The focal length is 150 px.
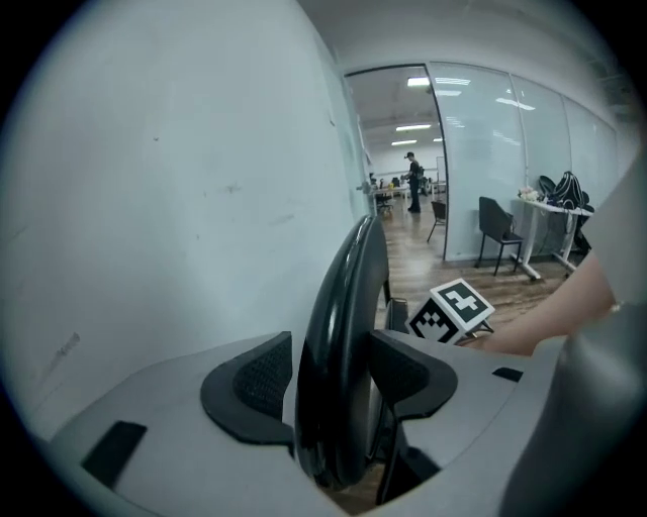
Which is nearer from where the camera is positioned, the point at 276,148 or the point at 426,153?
the point at 276,148

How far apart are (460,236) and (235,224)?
2.19m

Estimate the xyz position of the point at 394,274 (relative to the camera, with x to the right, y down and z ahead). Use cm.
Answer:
(80.2, 19.7, 174.1)

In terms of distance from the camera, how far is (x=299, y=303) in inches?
14.77

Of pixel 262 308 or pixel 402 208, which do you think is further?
pixel 402 208

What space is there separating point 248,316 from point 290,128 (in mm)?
473

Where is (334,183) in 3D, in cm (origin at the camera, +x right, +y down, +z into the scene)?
(3.0, -35.4, 68.2)

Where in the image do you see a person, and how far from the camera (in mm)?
[412, 183], 3801 mm

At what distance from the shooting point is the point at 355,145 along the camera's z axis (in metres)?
0.96

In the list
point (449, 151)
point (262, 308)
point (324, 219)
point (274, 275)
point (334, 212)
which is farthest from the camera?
point (449, 151)

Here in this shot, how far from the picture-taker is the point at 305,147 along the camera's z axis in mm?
428

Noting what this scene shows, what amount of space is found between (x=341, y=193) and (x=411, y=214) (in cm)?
409.6

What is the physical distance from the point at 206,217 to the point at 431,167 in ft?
19.32

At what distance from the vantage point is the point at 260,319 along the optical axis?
0.25m

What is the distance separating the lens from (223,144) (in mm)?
179

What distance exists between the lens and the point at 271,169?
288 millimetres

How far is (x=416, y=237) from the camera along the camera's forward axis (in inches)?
99.66

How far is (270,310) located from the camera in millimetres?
278
